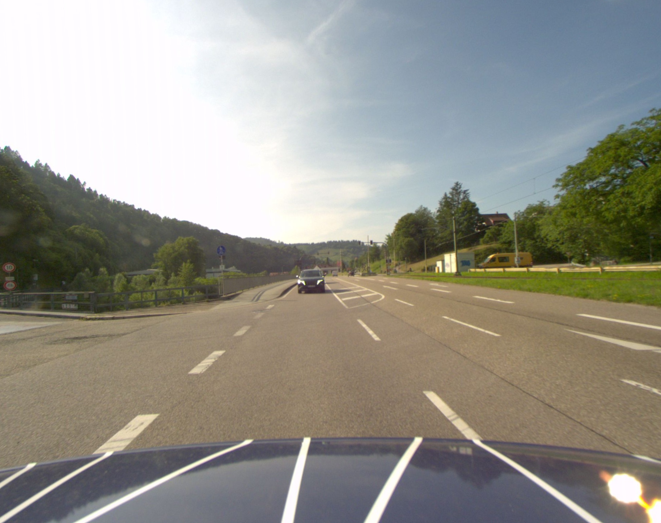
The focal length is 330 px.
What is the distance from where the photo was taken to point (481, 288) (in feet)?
55.3

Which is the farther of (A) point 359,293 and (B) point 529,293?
(A) point 359,293

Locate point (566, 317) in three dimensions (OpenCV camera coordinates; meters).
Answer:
(5.70, 1.40, 8.45)

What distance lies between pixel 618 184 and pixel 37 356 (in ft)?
124

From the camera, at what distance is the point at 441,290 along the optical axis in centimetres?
1741

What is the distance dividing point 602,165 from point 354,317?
2843 centimetres

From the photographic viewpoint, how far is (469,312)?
9.80 m

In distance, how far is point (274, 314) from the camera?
41.8 ft

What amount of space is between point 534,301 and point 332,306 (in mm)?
6856

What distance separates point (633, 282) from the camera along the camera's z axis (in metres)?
11.7

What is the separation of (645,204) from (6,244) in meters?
103

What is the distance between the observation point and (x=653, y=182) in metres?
23.3

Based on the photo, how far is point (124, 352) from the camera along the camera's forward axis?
717 centimetres

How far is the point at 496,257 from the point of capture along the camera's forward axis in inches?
1907

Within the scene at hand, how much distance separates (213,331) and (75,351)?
11.1ft

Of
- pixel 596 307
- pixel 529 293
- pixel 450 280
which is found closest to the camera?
pixel 596 307

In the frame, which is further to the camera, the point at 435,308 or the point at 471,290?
the point at 471,290

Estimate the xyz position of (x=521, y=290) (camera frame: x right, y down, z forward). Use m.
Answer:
(8.42, 1.33, 15.33)

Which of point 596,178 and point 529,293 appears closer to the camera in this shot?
point 529,293

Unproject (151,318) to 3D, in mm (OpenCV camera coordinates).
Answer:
(-7506, 2403, 13097)

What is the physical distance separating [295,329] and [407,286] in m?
12.6

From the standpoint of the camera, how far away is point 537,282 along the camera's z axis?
1570 cm

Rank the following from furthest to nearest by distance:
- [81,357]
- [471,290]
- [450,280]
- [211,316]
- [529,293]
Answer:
[450,280]
[471,290]
[529,293]
[211,316]
[81,357]
